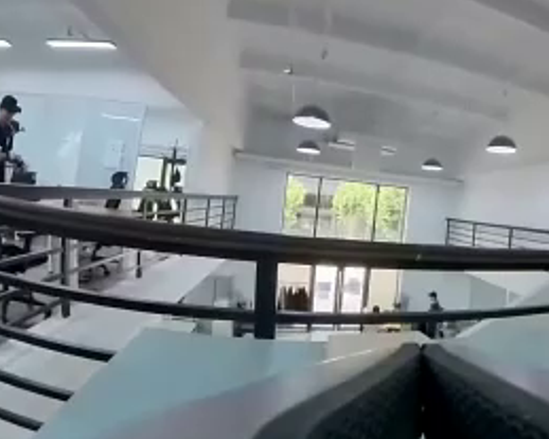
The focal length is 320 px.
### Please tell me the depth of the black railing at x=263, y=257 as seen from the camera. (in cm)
The camera is 90 centimeters from the black railing at x=263, y=257.

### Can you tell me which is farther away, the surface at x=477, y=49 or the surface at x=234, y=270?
I think the surface at x=234, y=270.

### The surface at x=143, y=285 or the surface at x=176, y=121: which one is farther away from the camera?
I'd go with the surface at x=176, y=121.

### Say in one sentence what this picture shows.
It shows a bright two-level indoor space seen over a dark railing, with hanging lamps, tall windows and a few people.

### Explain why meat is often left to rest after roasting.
Resting lets the juices settle back into the meat, so less runs out when it is cut.

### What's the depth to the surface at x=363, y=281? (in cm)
Approximately 715 centimeters.

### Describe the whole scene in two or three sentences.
The view looks out from an upper level over a dark railing into a bright, open indoor space with white walls and a high ceiling. Dome-shaped lamps hang from the ceiling, and tall windows at the far end show green foliage outside. A few people are visible, including one in a dark cap at the left and one in dark clothes on the lower floor, while dark gripper parts show at the bottom edge.

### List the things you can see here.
Dark railings, hanging dome lamps, tall windows, green foliage, ceiling lights, a glass panel, people and dark gripper parts.

